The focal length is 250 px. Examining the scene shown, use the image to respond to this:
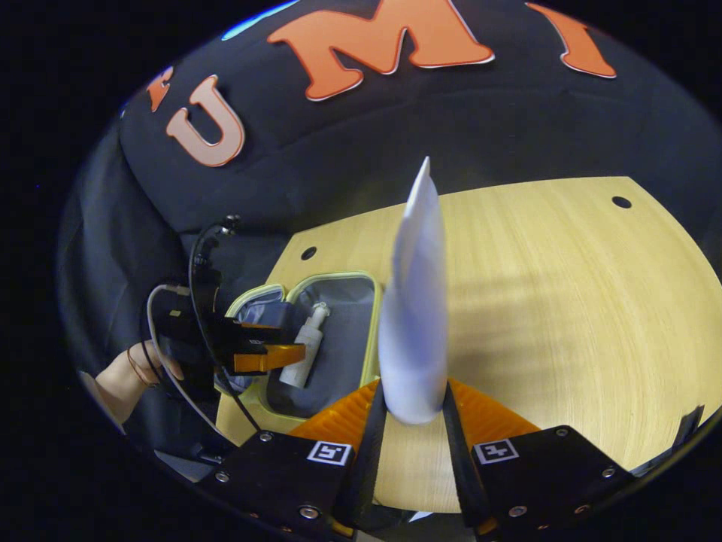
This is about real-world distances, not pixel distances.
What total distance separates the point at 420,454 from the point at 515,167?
2.176ft

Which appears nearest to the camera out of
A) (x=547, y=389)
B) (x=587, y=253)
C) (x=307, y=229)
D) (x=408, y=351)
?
(x=408, y=351)

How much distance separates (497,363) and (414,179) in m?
0.481

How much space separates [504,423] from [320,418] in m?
0.085

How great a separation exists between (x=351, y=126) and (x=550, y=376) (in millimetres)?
606

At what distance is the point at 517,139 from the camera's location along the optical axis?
365 mm

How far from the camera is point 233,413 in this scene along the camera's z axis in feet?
1.321

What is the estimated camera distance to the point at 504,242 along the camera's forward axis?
1.353 feet

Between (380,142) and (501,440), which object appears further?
(380,142)

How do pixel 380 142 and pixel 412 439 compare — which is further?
pixel 380 142

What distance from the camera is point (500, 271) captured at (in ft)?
1.233

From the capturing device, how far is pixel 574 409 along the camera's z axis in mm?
166

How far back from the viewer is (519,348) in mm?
273

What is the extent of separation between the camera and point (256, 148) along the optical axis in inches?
18.70

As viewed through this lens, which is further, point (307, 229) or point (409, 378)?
point (307, 229)

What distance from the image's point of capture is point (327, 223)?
0.754 m

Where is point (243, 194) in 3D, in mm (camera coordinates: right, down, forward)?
(-351, -246, 615)

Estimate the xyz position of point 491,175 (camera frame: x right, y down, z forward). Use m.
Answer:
(0.297, -0.265, 0.474)

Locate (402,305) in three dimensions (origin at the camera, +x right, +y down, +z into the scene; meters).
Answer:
(0.018, 0.017, 0.102)

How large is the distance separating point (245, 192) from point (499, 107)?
2.186 ft

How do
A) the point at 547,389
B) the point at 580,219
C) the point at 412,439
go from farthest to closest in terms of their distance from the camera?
the point at 580,219, the point at 412,439, the point at 547,389

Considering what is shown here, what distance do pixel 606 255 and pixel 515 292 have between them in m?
0.217

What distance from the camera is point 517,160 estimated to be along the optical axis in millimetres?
415
